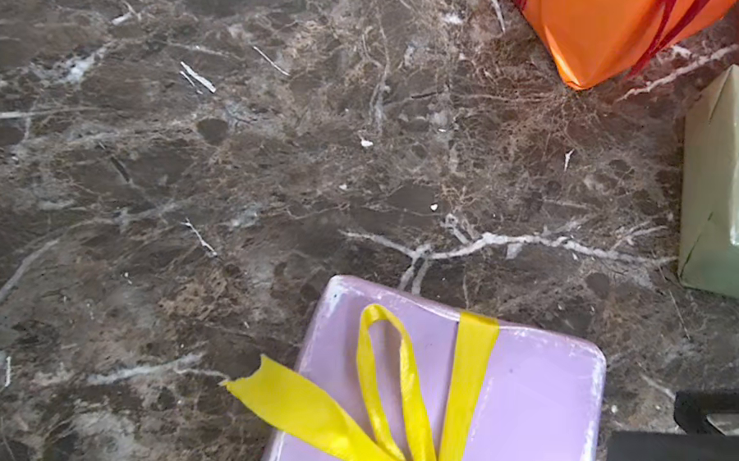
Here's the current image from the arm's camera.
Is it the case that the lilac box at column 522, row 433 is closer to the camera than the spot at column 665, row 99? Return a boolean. true
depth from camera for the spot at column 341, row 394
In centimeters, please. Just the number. 22.6
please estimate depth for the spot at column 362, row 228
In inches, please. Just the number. 13.2
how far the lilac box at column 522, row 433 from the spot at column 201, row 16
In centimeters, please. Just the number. 30.2
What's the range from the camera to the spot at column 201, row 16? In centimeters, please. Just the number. 37.5
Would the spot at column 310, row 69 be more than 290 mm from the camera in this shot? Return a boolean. true
